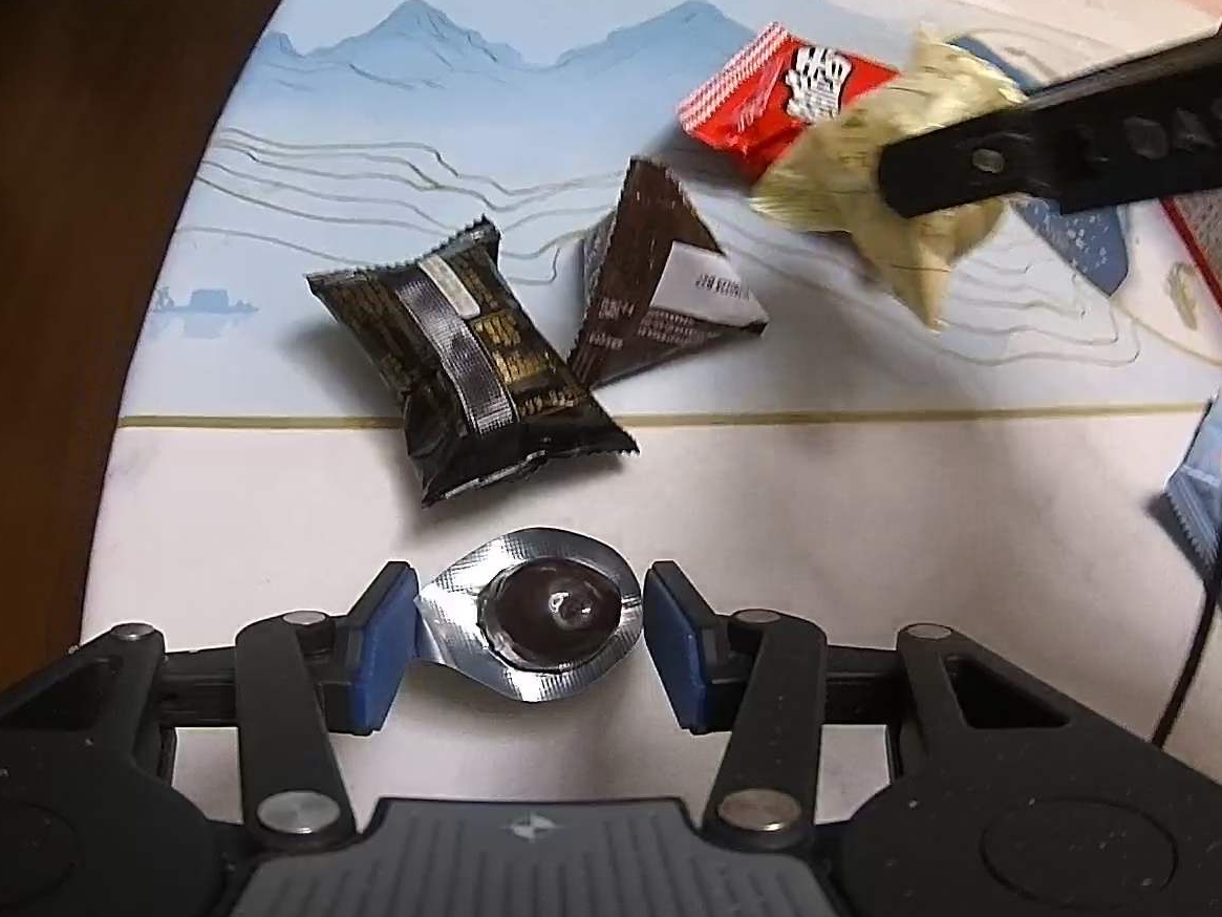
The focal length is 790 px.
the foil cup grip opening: 4.0 cm
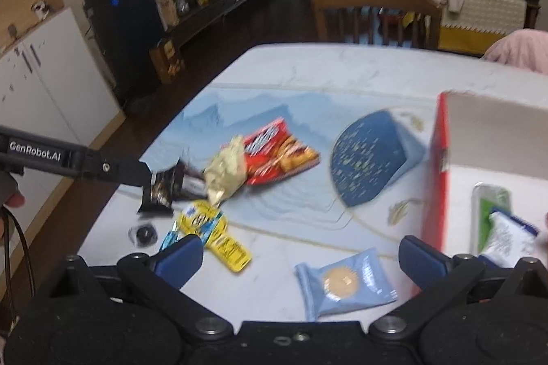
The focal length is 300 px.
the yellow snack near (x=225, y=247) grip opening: 2.8 cm
